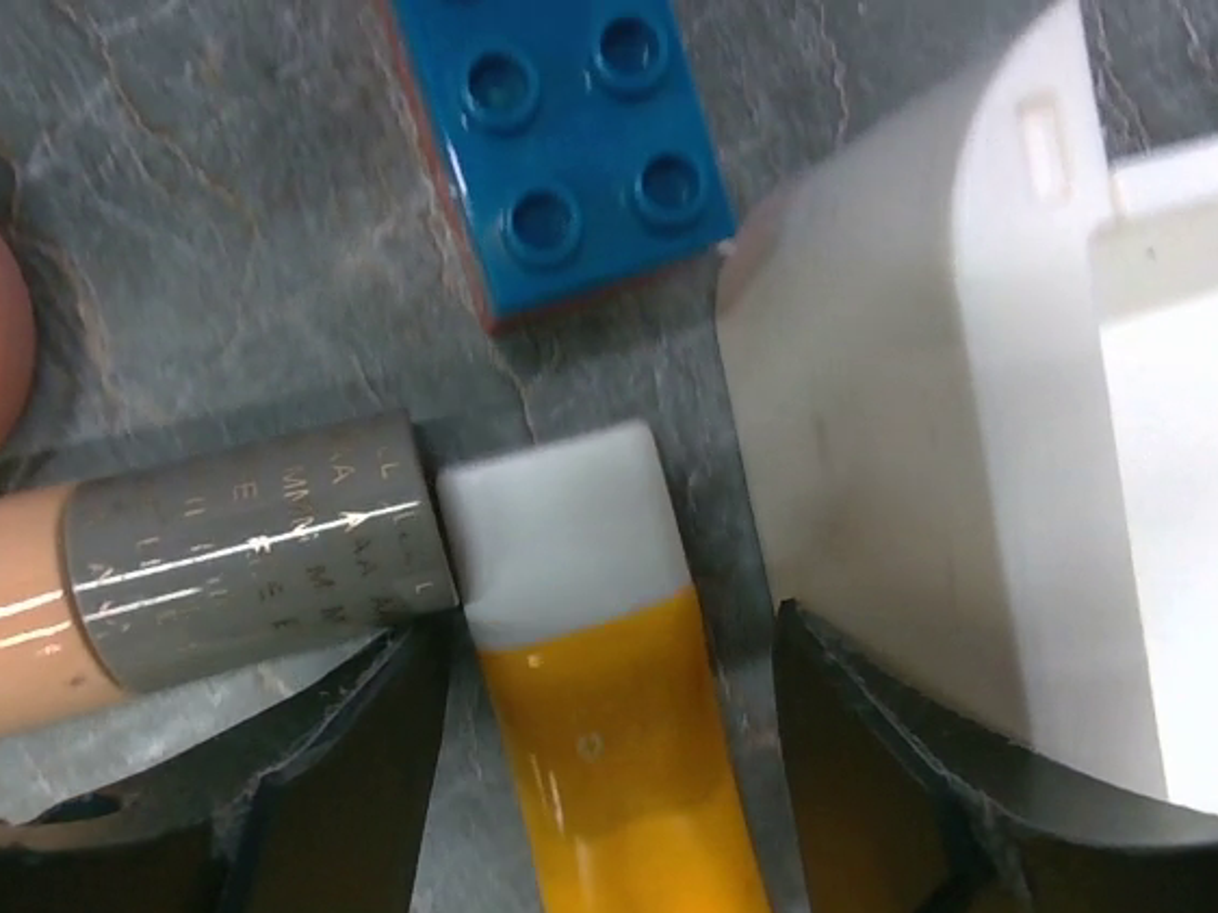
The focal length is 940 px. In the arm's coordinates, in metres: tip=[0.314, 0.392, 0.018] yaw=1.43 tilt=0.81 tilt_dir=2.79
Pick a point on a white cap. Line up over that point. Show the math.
White cap: pixel (562, 525)
Where the gripper would land: (607, 629)
Error right in the image ≈ -0.009 m
Error up in the image ≈ 0.018 m
Image right, in the arm's axes = (cos(yaw), sin(yaw)) = (cos(1.43), sin(1.43)) = (0.140, 0.990)
Image up, in the arm's axes = (-sin(yaw), cos(yaw)) = (-0.990, 0.140)
Move = error right · image right + error up · image up = -0.009 · (0.140, 0.990) + 0.018 · (-0.990, 0.140) = (-0.019, -0.006) m
Goal = tip + move = (0.314, 0.392) + (-0.019, -0.006) = (0.295, 0.386) m
Length of the move = √((-0.019)² + (-0.006)²) = 0.01992 m
Lined up to begin with (within 0.02 m)? 0.01992 < 0.02, so yes
